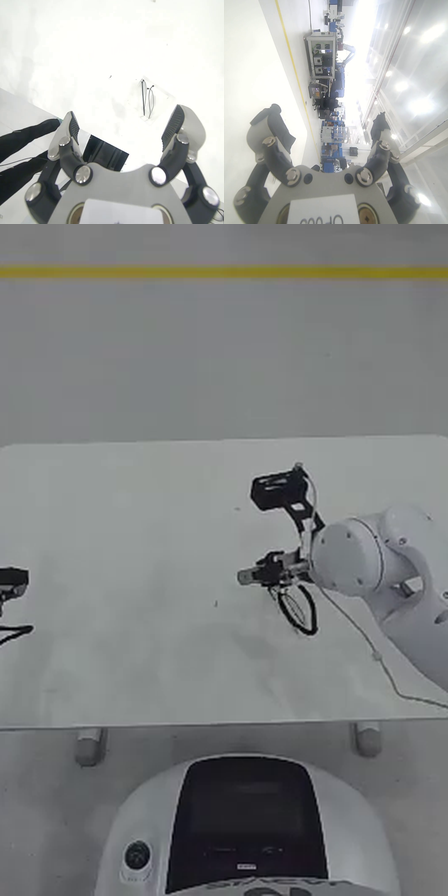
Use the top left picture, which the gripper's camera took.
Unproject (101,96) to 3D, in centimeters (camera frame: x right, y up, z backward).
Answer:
(-3.0, 5.0, -31.3)

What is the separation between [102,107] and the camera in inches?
12.70

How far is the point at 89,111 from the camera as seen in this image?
0.34 meters

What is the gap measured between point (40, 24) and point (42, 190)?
44.7 cm

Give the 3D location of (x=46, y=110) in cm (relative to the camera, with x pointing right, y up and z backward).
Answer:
(-24.0, 1.0, -39.6)

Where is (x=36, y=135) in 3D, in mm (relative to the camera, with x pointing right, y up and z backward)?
(-637, -195, -934)

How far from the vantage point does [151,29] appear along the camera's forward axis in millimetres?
222

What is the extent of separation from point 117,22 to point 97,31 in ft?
0.20

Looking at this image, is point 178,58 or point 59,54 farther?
point 59,54

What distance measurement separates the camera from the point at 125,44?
25.1cm

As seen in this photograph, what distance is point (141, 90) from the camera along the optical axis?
0.881ft

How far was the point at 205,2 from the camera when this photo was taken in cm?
17.6

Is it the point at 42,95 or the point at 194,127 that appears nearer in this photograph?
the point at 194,127

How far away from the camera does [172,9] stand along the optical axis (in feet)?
0.65

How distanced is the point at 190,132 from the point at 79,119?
0.34 metres

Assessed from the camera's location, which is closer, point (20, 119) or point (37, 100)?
point (37, 100)

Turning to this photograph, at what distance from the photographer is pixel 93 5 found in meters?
0.25

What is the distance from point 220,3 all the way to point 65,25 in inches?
15.26

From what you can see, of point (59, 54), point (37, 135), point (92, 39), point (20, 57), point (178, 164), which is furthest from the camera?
point (37, 135)

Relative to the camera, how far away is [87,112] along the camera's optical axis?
0.34 m

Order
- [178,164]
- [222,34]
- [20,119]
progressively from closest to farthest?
[178,164]
[222,34]
[20,119]

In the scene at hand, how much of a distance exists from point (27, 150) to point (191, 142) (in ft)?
6.79

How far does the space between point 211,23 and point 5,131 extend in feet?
8.18
